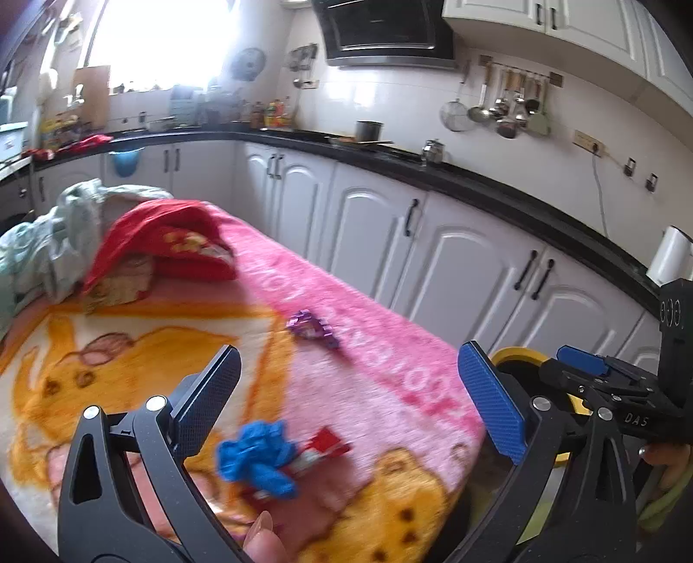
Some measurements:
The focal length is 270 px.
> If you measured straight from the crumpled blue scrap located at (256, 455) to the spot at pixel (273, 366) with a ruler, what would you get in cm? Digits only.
13.0
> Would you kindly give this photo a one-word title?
Kitchen
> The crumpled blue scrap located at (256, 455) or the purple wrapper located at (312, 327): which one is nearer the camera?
crumpled blue scrap
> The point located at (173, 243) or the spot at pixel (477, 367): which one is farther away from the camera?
point located at (173, 243)
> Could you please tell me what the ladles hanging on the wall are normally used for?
They are normally used for stirring and serving food such as soup.
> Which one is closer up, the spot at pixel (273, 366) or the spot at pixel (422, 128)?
spot at pixel (273, 366)
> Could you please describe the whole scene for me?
This is a bright kitchen with white cabinets, a dark countertop and a window at the back. In the foreground, a colourful cloth with cartoon animal designs is spread out, with crumpled wrappers and some bunched-up fabric on it. Dark gripper jaws with blue pads reach into the view from the bottom.
